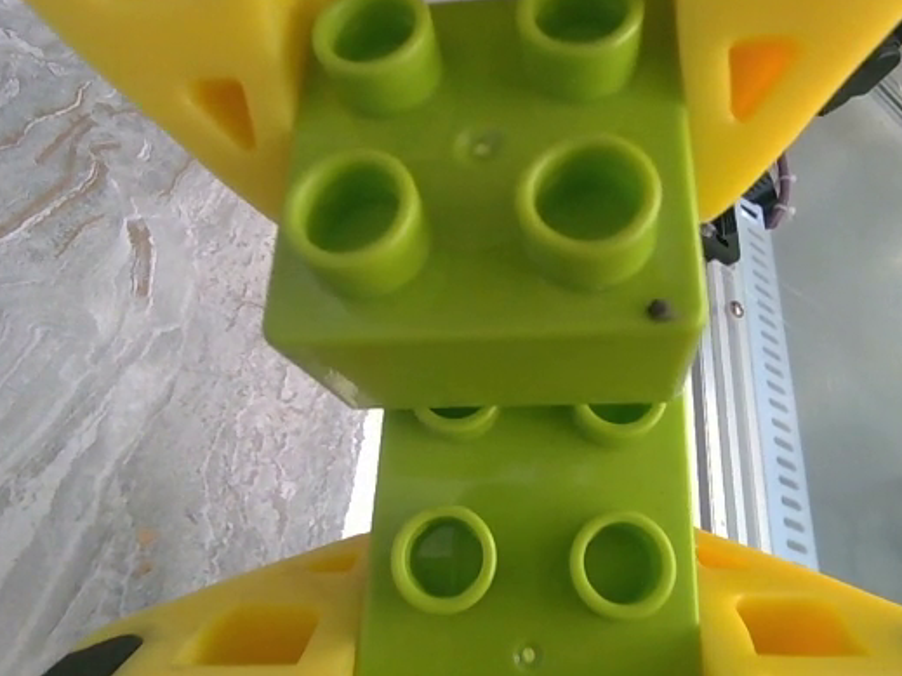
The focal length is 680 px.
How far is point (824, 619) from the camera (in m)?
0.064
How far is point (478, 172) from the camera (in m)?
0.051
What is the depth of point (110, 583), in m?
0.160
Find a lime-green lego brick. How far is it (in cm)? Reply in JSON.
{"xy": [534, 581], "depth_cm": 6.3}
